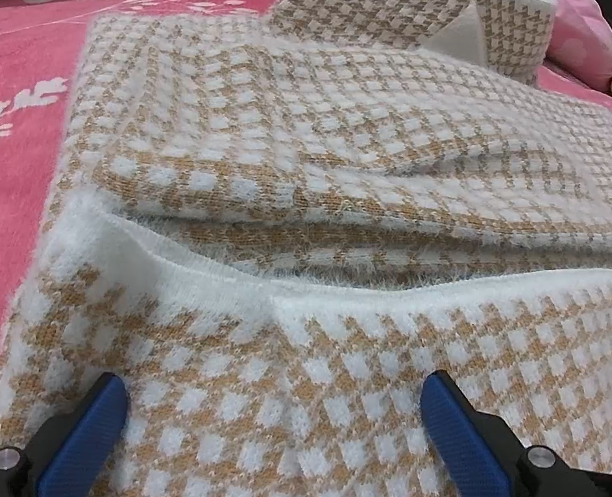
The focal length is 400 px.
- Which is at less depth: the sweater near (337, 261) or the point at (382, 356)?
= point at (382, 356)
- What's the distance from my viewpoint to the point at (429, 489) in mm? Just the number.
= 97
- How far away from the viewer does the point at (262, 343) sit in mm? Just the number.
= 110
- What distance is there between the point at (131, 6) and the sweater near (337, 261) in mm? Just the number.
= 357
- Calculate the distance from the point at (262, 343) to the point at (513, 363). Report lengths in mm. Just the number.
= 83
